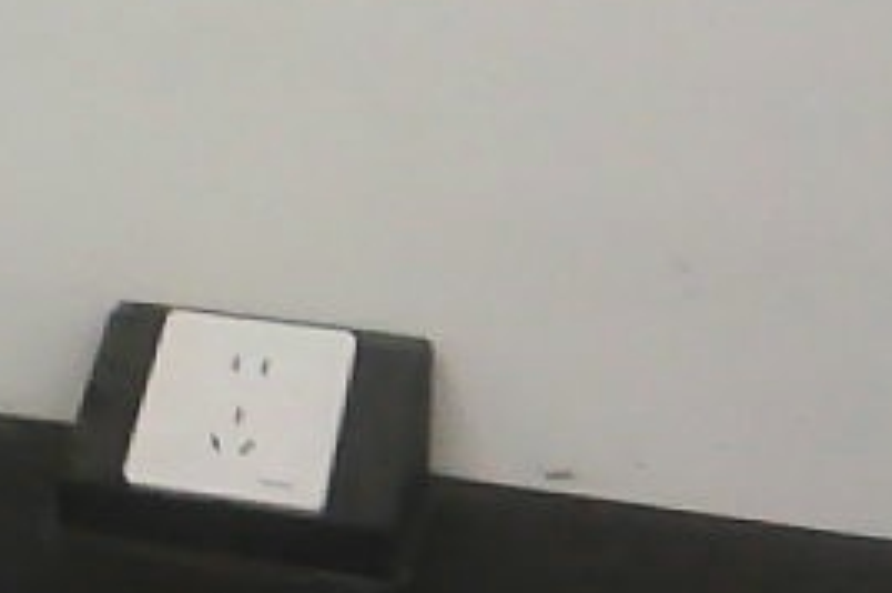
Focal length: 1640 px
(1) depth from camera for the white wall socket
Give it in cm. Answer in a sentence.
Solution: The range from the camera to the white wall socket is 71 cm.
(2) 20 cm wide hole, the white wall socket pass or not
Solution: yes
